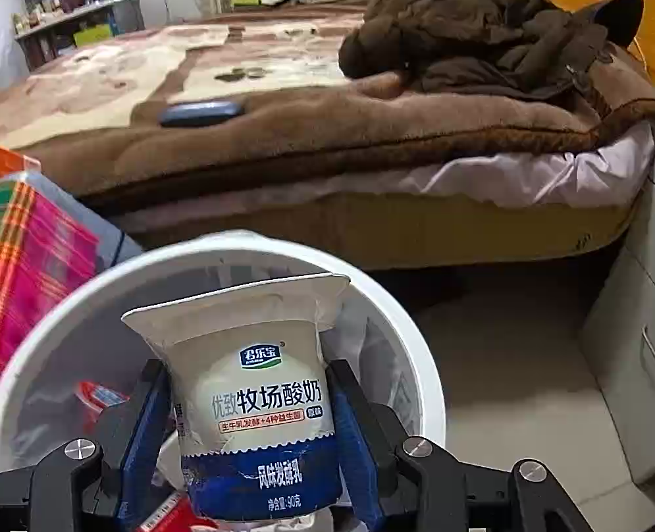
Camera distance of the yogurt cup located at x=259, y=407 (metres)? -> roughly 0.092m
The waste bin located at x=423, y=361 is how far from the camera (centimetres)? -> roughly 18.7cm
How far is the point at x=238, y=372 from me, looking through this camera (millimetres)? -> roughly 94mm
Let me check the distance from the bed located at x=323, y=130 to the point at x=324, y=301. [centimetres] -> roughly 43.8cm
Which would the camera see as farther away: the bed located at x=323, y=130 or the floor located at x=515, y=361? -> the floor
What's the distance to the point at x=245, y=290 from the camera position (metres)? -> roughly 0.097m
